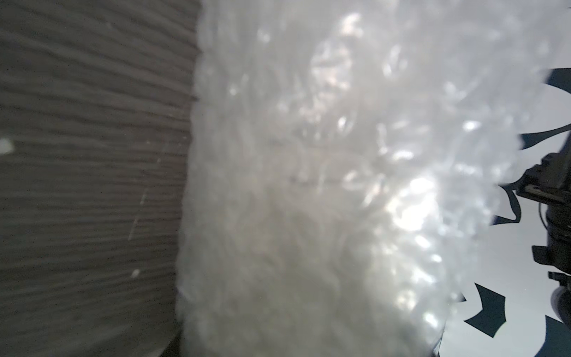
Question: distance camera the surface at x=174, y=352
(Unit: m)
Answer: 0.066m

Question: What's the camera depth reading for the surface at x=485, y=296 in m?
Answer: 0.555m

Question: the surface at x=510, y=313 or the surface at x=164, y=203 nearer to camera
Answer: The surface at x=164, y=203

Question: What's the camera's distance to the surface at x=507, y=236 in m?
Answer: 0.546m

Question: Would you say the surface at x=183, y=138 or the surface at x=456, y=321 is farther from the camera?
Answer: The surface at x=456, y=321

Question: Distance, the surface at x=183, y=138 to the surface at x=456, y=321 in m?
Answer: 0.770m

